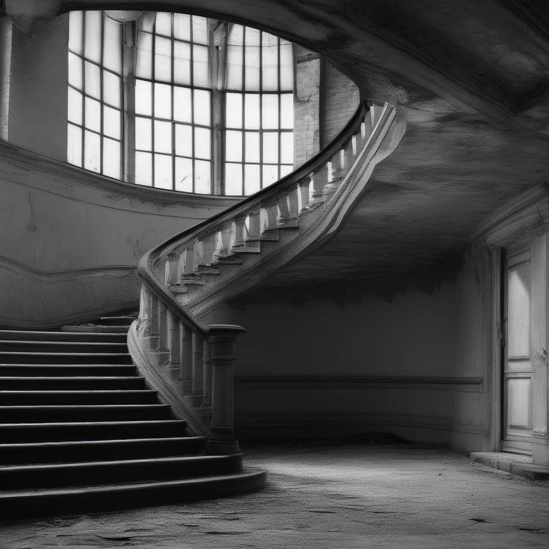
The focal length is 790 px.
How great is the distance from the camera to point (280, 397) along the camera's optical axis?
11196 millimetres

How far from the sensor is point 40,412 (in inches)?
250

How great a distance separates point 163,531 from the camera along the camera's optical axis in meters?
4.43

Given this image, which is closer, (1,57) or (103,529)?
(103,529)

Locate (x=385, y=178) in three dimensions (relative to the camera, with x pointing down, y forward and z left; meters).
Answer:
(-0.85, 7.05, -0.99)

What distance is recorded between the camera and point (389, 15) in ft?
14.5

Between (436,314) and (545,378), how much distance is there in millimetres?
3471

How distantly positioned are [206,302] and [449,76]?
4.65 m

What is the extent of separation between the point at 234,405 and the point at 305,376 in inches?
43.1

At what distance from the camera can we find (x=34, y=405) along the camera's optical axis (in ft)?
21.8

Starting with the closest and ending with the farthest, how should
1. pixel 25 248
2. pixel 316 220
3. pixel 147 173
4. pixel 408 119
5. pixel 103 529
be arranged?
1. pixel 103 529
2. pixel 408 119
3. pixel 316 220
4. pixel 25 248
5. pixel 147 173

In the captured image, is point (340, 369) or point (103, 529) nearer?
point (103, 529)

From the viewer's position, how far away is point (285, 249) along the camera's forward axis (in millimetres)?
8748

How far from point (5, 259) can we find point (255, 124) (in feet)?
17.4

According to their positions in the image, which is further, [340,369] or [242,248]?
[340,369]

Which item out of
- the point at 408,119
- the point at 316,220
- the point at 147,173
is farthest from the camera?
the point at 147,173

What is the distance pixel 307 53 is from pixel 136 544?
34.9ft

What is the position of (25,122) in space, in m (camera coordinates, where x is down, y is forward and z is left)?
(-2.00, 10.29, 3.27)

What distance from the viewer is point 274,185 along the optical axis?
345 inches

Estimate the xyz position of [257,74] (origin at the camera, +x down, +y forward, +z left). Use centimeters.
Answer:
(-339, 1340, 29)

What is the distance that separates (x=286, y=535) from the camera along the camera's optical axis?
4.38 metres

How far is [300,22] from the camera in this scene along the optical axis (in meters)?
4.48

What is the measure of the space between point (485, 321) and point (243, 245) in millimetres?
2972
